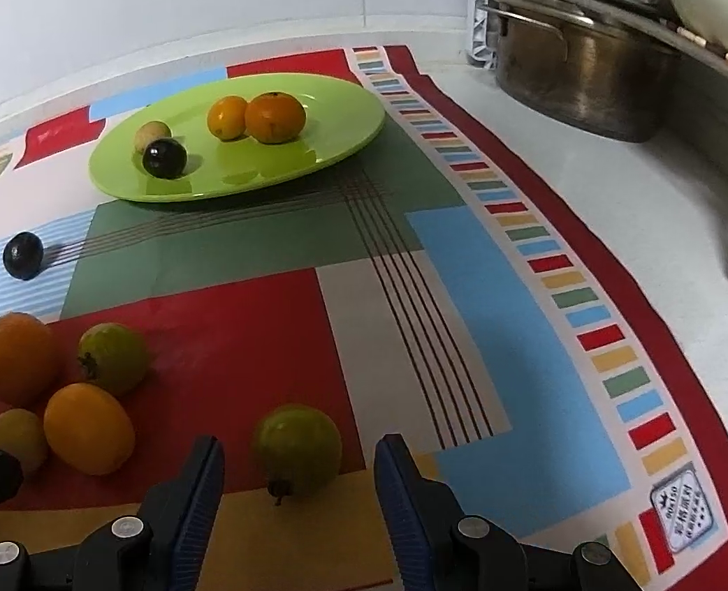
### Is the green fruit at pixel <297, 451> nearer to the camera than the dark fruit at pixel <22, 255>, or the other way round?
The green fruit

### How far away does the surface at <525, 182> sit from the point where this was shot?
26.4 centimetres

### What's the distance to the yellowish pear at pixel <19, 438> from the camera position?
11.0 centimetres

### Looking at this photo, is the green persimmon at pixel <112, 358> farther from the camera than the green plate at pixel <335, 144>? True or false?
False

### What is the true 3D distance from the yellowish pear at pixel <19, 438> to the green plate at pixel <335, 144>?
23.6 centimetres

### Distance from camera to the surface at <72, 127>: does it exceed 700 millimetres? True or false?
False

